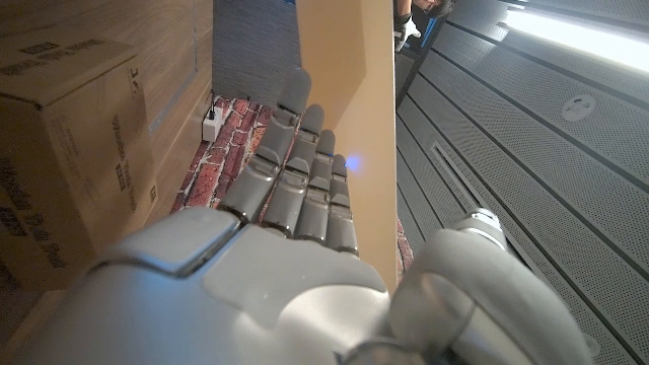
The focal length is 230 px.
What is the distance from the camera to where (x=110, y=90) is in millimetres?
210

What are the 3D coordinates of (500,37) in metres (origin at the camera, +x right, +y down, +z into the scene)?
(0.974, -0.805, 1.281)

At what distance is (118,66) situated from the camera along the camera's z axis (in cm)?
21.7

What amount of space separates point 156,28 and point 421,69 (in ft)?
6.571

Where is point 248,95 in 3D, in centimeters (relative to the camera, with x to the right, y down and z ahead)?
(-64.6, -70.6, 182.2)

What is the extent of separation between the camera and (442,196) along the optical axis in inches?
57.82

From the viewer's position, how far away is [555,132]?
3.156ft

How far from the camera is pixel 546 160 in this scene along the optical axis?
0.977 metres

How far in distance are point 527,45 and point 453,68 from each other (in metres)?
0.483

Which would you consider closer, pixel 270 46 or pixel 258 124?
pixel 258 124

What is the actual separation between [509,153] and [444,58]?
3.075ft

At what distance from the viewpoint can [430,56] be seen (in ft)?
6.077

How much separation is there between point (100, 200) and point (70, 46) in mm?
128

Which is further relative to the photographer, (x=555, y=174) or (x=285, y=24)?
(x=285, y=24)

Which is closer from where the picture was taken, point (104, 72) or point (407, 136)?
point (104, 72)

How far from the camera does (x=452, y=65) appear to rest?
1593mm

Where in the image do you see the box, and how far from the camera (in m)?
(72, 152), 0.178 m

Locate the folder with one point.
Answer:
(350, 121)

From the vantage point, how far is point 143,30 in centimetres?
37.4
